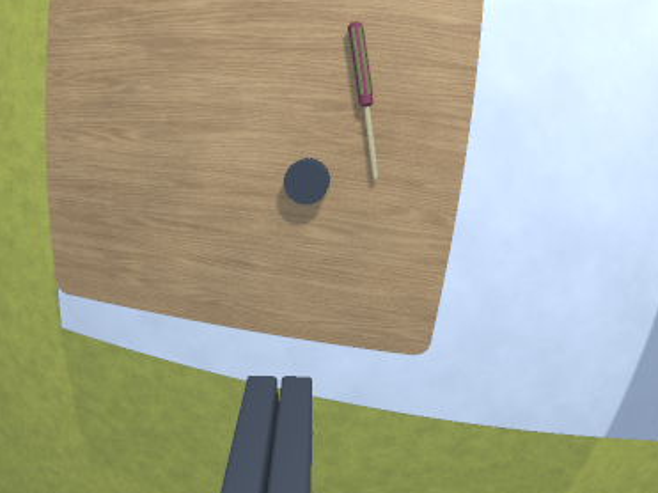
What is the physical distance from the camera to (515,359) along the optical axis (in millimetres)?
441

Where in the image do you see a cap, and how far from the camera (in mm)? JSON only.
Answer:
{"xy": [305, 181], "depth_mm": 392}

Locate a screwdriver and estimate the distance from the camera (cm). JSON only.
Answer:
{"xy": [362, 82], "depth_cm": 36.5}

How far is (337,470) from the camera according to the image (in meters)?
1.489

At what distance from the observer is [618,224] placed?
1.264ft

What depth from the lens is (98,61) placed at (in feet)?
1.295

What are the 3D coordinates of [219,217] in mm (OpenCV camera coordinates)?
(-102, -27, 431)

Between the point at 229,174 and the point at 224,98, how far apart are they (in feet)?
0.226

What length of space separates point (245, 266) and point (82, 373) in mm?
1406

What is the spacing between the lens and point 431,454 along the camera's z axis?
1421mm

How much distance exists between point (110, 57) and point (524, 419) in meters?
0.563

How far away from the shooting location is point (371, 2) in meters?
0.354

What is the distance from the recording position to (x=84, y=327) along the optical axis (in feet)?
1.627

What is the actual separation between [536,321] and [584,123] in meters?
0.192

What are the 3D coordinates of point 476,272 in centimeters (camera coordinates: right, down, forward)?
(13.4, 2.3, 41.8)

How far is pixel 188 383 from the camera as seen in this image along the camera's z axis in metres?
1.445
